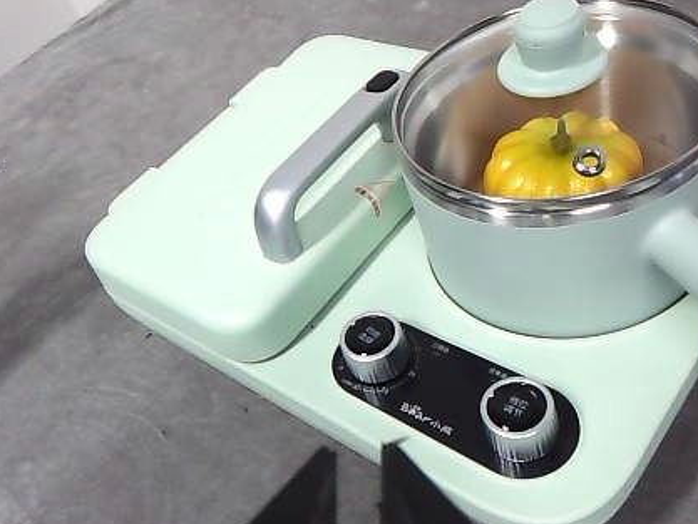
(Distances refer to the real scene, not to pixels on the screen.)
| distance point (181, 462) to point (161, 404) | 5.0 centimetres |
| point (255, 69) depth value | 74.5 centimetres |
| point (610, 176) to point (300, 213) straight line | 15.8 centimetres |
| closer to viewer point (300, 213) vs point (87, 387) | Point (300, 213) |
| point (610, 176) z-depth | 35.4 centimetres |
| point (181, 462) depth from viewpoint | 44.9 centimetres |
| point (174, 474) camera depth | 44.5 centimetres |
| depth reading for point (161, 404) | 48.4 centimetres |
